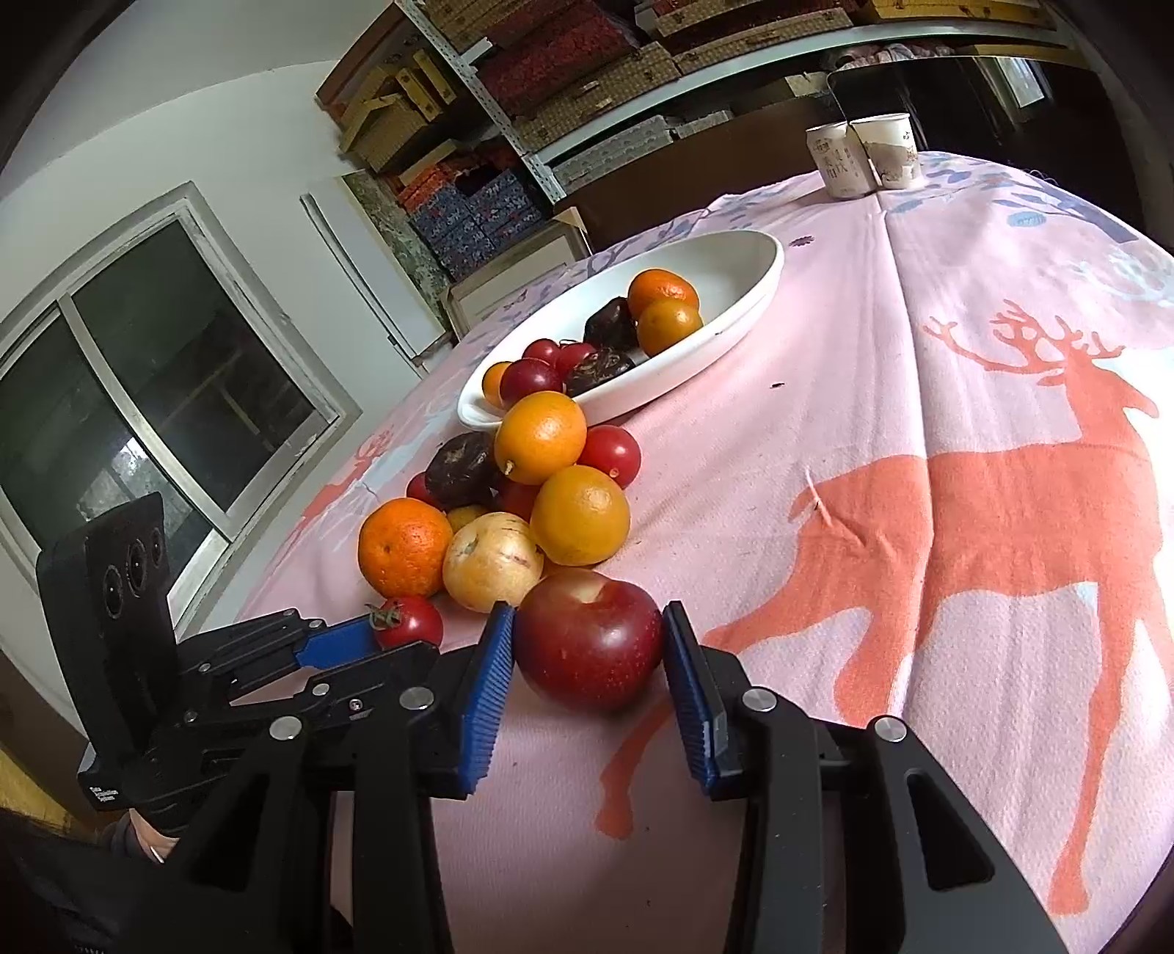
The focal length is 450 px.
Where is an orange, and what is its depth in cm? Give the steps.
Pixel: (540, 439)
Edges: (496, 463), (580, 410)
Size in pixels = √((580 - 496)² + (463 - 410)²) = 99 px
Actual size ≈ 3.9 cm
Depth = focal length · actual size / size in pixels = 450 · 3.9 / 99 = 17.7 cm
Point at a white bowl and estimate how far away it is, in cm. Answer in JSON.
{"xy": [735, 269], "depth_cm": 29.3}
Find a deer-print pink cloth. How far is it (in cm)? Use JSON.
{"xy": [910, 498], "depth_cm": 11.2}
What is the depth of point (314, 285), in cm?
122.4
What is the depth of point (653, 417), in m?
0.231
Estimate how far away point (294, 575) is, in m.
0.356
